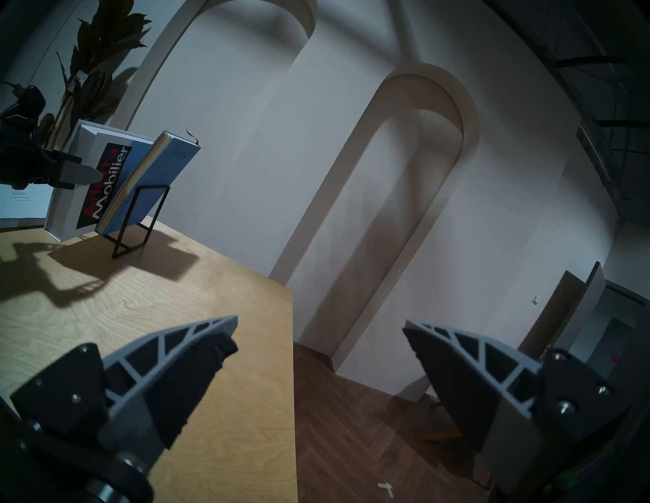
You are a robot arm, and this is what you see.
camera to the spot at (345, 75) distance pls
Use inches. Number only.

52.5

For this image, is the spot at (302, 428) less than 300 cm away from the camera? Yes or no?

Yes

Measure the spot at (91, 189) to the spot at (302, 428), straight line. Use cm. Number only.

134.8

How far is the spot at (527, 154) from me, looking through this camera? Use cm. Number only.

160.6

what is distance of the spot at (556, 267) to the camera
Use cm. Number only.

217.7

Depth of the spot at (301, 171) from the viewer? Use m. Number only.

1.431

